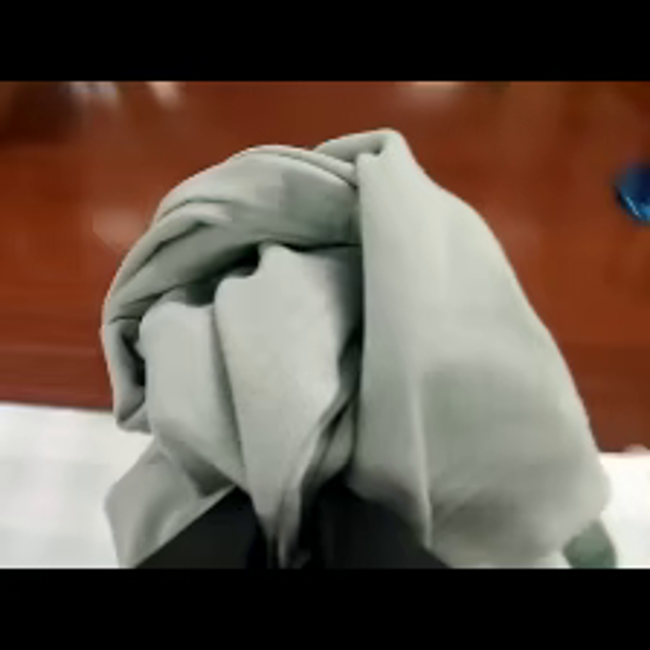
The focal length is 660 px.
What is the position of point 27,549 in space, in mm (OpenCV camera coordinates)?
(-239, 177, 626)

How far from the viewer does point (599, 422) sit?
2.199 feet

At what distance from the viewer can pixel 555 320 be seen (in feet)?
2.440

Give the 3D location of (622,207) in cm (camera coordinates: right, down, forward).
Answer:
(42.4, -19.2, 83.3)

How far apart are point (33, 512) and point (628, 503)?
22.23 inches

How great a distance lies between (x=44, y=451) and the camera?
684 millimetres

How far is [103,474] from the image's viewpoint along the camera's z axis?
666 millimetres

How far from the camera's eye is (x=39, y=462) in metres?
0.677

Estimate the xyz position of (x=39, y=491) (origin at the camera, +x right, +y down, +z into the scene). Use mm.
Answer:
(-242, 130, 662)

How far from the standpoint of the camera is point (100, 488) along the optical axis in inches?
25.83

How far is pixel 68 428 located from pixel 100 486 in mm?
80

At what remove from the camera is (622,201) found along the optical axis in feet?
2.748

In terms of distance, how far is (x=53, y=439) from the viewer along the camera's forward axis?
692 millimetres

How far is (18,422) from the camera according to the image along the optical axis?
707mm
